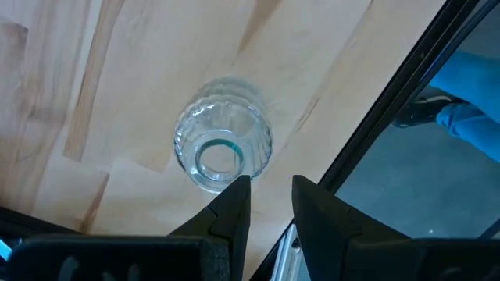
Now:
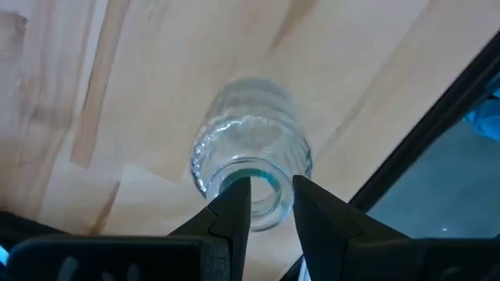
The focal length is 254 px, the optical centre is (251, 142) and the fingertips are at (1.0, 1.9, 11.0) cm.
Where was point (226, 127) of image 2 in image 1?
[200, 111]
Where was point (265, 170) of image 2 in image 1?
[232, 141]
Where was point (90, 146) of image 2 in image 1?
[82, 141]
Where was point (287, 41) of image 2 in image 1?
[251, 46]
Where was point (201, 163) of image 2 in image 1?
[181, 144]
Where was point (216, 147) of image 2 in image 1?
[193, 128]
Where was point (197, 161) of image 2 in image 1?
[179, 141]
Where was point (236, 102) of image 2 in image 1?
[208, 93]
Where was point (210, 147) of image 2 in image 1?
[188, 128]
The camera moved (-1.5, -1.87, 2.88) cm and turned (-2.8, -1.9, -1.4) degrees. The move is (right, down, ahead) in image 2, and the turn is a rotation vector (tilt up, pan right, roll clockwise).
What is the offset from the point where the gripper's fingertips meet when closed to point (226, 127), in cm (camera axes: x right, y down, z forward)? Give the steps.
Match in image 1: (200, 111)
Lens distortion: small
Corrected for the turn = (200, 111) rotated by (2.8, 1.9, 1.4) degrees = (209, 97)
Shift in y = 97 - 127 = -30 px
Pixels from centre = 97 - 142 = -45 px
Depth = (focal length × move down - pixels from centre × move ahead) / shift = (254 × (-1.87) - (-45) × 2.88) / (-30) = (-474.98 - (-129.6)) / (-30) = -345.38 / (-30) = 11.5 cm
Right of the camera = (x - centre x) × depth / focal length = (226 - 251) × 11.5 / 254 = -1.1 cm
Down from the camera = (y - centre y) × depth / focal length = (127 - 142) × 11.5 / 254 = -0.7 cm
From the fingertips = (right, down, depth) - fingertips = (-1.1, -0.7, 11.5) - (1.0, 1.9, 11.0) = (-2.1, -2.6, 0.5) cm
Would the fingertips close on that exact spot? no
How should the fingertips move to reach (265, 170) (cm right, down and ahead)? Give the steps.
Match in image 1: (232, 141)
Lens distortion: small
Corrected for the turn = (232, 141) rotated by (2.8, 1.9, 1.4) degrees = (241, 128)
Shift in y = 128 - 170 = -42 px
Pixels from centre = 128 - 142 = -14 px
Depth = (focal length × move down - pixels from centre × move ahead) / shift = (254 × (-1.87) - (-14) × 2.88) / (-42) = (-474.98 - (-40.32)) / (-42) = -434.66 / (-42) = 10.3 cm
Right of the camera = (x - centre x) × depth / focal length = (265 - 251) × 10.3 / 254 = 0.6 cm
Down from the camera = (y - centre y) × depth / focal length = (170 - 142) × 10.3 / 254 = 1.1 cm
From the fingertips = (right, down, depth) - fingertips = (0.6, 1.1, 10.3) - (1.0, 1.9, 11.0) = (-0.4, -0.8, -0.7) cm
Would the fingertips close on that exact spot? yes
